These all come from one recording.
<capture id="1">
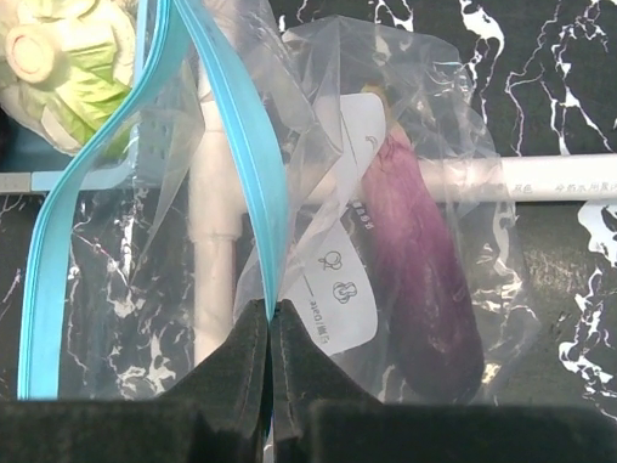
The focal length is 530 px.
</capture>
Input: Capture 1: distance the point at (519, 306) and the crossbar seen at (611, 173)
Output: 8.7 cm
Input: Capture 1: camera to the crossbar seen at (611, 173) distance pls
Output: 28.7 cm
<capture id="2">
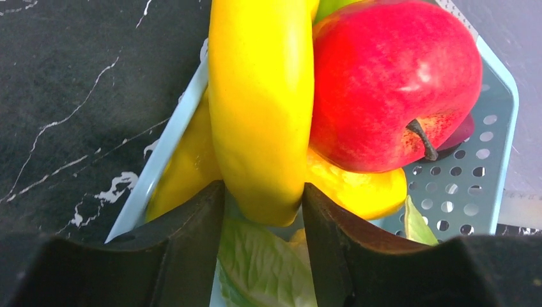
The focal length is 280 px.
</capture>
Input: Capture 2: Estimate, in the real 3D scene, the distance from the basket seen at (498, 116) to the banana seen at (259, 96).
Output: 21.3 cm
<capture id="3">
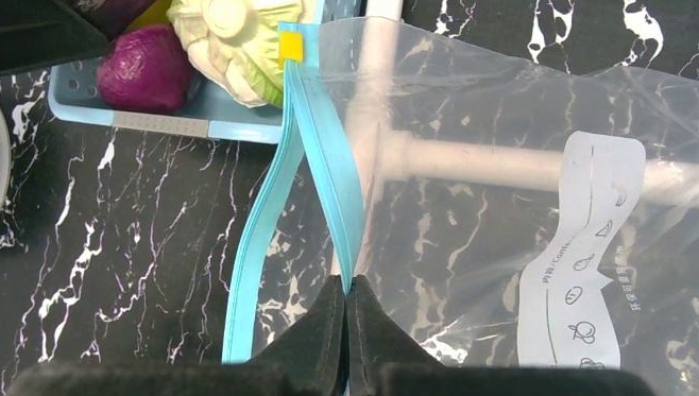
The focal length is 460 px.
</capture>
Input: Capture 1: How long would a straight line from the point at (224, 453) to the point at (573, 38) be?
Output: 35.0 cm
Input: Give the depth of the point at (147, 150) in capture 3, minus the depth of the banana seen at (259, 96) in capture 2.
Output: 32.9 cm
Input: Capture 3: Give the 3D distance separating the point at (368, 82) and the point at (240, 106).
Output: 11.2 cm
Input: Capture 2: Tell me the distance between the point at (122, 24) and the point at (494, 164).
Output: 26.5 cm
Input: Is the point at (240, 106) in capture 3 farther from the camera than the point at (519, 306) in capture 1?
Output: yes
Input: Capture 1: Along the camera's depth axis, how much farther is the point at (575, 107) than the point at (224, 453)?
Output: 27.5 cm
